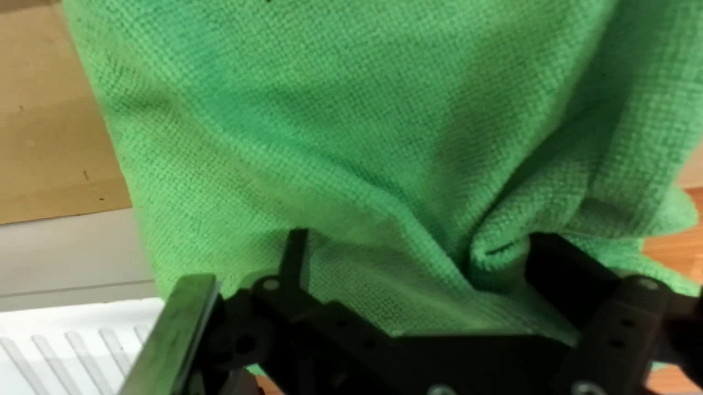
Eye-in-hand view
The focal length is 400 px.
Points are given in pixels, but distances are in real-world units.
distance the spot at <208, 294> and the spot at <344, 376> Best guess: 0.046 meters.
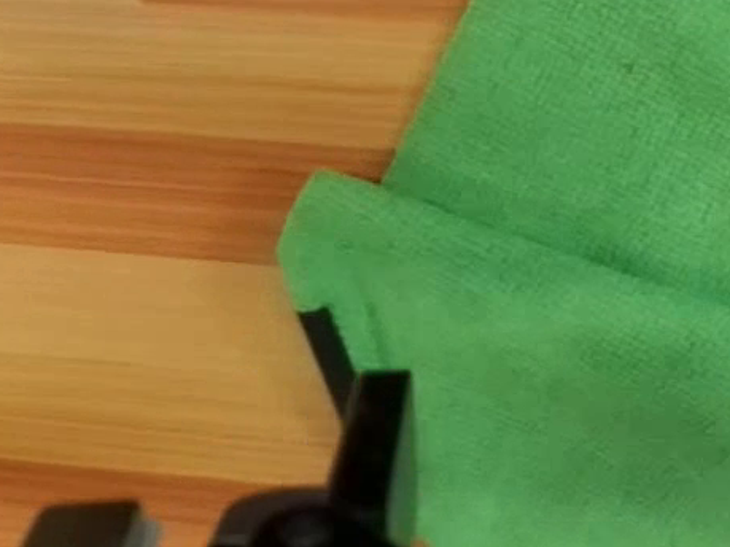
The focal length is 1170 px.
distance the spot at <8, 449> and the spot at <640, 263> Best guess: 0.185 meters.
